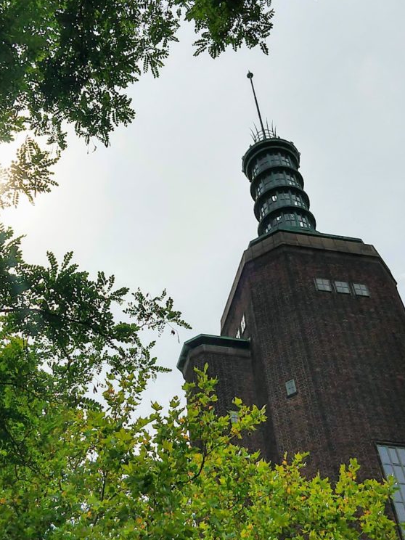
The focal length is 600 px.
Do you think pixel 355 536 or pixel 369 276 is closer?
pixel 355 536

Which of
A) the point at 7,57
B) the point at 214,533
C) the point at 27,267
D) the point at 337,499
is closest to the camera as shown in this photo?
the point at 7,57

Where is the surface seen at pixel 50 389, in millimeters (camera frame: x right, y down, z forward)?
(-2193, 1720, 8622)

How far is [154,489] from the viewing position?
313 inches

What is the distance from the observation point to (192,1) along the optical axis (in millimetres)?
6473

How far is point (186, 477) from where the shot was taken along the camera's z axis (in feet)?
28.0

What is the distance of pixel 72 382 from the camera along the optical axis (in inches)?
340

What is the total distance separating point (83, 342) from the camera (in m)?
7.52

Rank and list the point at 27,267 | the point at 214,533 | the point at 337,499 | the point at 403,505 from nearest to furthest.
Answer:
the point at 27,267, the point at 214,533, the point at 337,499, the point at 403,505

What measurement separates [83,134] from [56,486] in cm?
588

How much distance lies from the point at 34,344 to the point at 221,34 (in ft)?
15.3

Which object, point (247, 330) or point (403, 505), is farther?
point (247, 330)

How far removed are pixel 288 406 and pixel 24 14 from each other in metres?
19.2

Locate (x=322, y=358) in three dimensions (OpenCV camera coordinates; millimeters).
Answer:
(4681, 3431, 23355)

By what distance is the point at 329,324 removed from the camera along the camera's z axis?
2456 centimetres

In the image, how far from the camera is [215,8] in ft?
20.2

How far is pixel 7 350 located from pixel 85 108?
3.94 m

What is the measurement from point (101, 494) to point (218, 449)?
219 cm

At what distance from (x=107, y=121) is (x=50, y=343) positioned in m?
2.97

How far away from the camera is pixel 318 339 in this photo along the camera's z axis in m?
24.0

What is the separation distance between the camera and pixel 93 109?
7518 millimetres

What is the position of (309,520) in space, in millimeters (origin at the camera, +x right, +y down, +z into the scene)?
(1861, 4356, 10501)
